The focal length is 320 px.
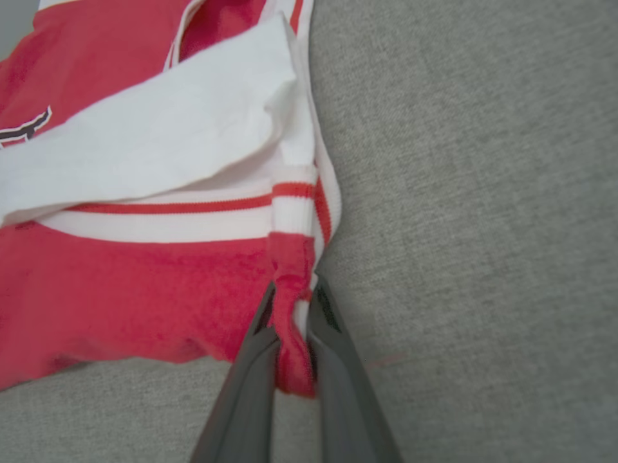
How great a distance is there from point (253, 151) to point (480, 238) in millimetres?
67

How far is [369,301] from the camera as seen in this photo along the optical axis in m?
0.088

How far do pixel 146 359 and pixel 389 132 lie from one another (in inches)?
4.47

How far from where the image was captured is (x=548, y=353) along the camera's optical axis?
0.073 metres

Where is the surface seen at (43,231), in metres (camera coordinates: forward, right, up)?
(0.123, -0.109, 0.000)

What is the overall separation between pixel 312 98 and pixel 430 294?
0.226 ft

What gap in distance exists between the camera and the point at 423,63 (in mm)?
104

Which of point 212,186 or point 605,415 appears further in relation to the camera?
point 212,186

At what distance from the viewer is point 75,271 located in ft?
0.378

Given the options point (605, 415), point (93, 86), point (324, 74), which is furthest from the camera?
point (93, 86)

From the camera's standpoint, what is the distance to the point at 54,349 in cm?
11.0

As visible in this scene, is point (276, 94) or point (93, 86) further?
point (93, 86)

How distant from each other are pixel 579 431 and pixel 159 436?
0.389 feet

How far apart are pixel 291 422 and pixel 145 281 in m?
0.068

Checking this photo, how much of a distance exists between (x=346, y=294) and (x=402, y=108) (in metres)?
0.060

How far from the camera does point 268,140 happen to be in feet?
0.310

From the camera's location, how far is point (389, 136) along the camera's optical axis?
0.100 meters

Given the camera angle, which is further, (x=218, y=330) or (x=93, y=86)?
(x=93, y=86)

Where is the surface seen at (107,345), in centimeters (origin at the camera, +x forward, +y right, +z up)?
(10.5, -7.1, -4.0)

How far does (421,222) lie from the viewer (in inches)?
3.54

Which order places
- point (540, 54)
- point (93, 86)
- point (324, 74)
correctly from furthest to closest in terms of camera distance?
point (93, 86)
point (324, 74)
point (540, 54)

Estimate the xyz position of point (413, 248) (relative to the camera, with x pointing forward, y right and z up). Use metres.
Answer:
(0.089, 0.029, -0.005)

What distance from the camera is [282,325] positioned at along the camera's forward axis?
2.99 inches
